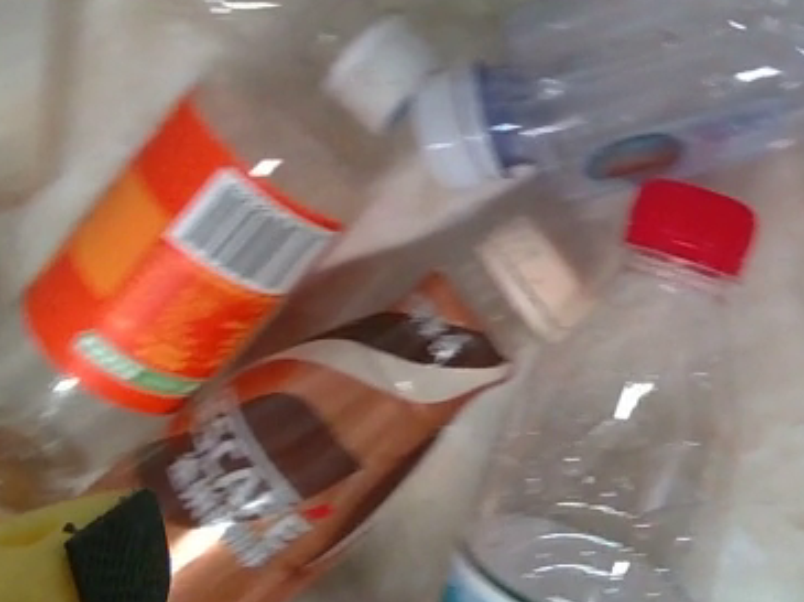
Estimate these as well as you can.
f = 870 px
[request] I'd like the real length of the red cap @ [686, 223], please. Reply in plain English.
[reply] Somewhere around 1.2 inches.
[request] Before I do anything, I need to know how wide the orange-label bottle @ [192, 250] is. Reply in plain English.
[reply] Best guess: 2.1 inches.
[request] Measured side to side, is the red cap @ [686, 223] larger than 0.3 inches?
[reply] yep
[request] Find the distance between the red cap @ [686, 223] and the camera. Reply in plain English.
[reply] Close to 8.3 inches.
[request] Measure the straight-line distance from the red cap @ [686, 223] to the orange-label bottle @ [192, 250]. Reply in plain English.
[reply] My estimate is 4.8 inches.
